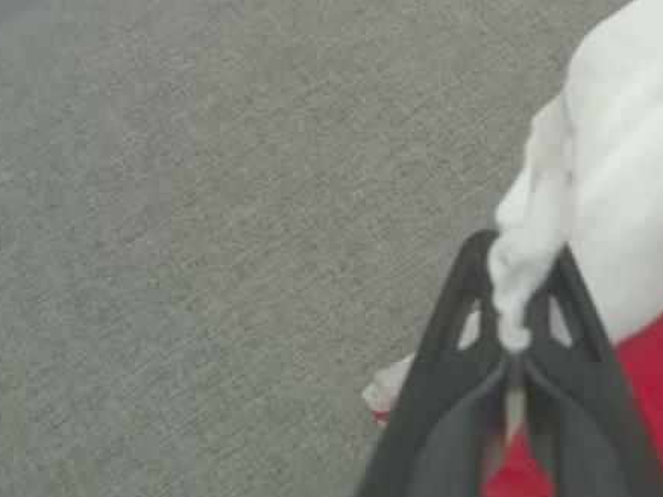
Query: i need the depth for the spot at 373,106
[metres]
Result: 0.240 m
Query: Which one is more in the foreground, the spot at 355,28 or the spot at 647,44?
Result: the spot at 647,44
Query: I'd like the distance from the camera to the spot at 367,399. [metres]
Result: 0.200 m
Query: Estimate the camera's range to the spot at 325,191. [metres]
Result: 0.232 m
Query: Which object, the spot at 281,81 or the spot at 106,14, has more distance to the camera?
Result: the spot at 106,14
